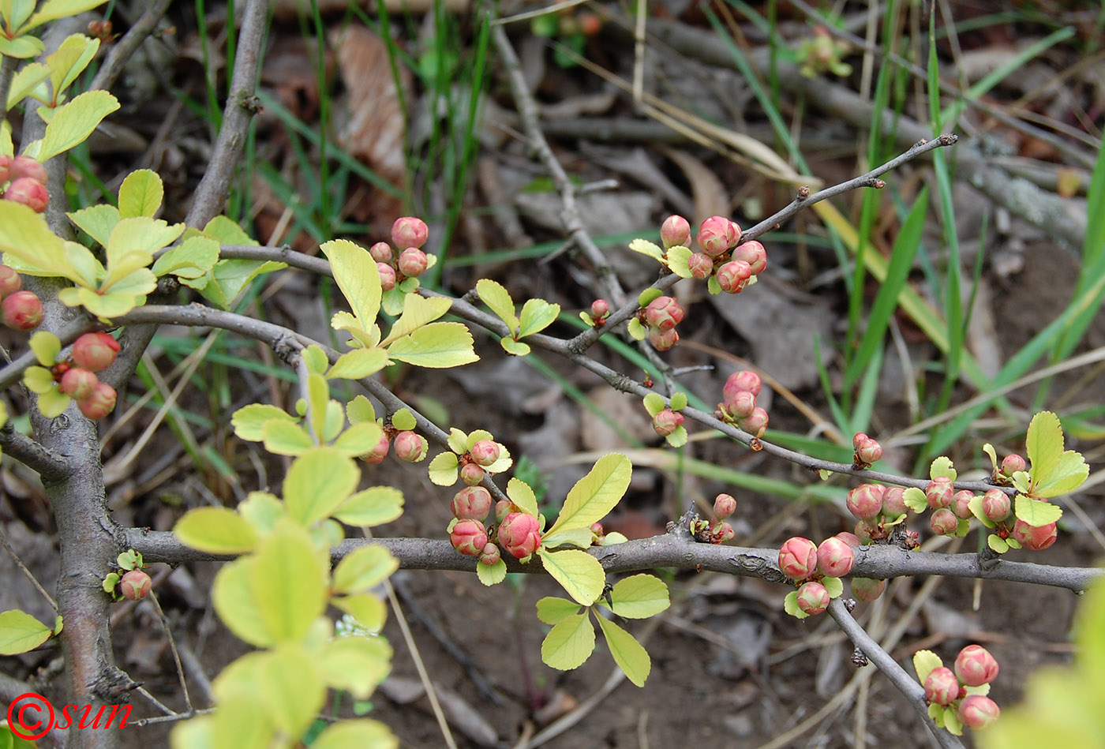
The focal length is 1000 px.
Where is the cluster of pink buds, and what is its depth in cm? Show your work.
Location: (500, 530)
Edges: (450, 508), (600, 533)
Span in the image = sqrt((600 - 450)^2 + (533 - 508)^2) = 152 px
Real span ≈ 4.0 cm
Depth = focal length * real span / span in the image = 1000 * 4.0 / 152 = 26.3 cm
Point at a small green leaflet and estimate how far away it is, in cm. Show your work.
Location: (1052, 458)
Edges: (1040, 412), (1062, 492)
Span in the image = sqrt((1062 - 1040)^2 + (492 - 412)^2) = 83 px
Real span ≈ 2.2 cm
Depth = focal length * real span / span in the image = 1000 * 2.2 / 83 = 26.5 cm
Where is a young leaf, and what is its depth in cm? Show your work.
Location: (594, 492)
Edges: (552, 533), (627, 458)
Span in the image = sqrt((627 - 552)^2 + (533 - 458)^2) = 106 px
Real span ≈ 2.9 cm
Depth = focal length * real span / span in the image = 1000 * 2.9 / 106 = 27.4 cm
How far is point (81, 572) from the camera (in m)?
0.28
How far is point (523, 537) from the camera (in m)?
0.26
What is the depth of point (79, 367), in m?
0.24
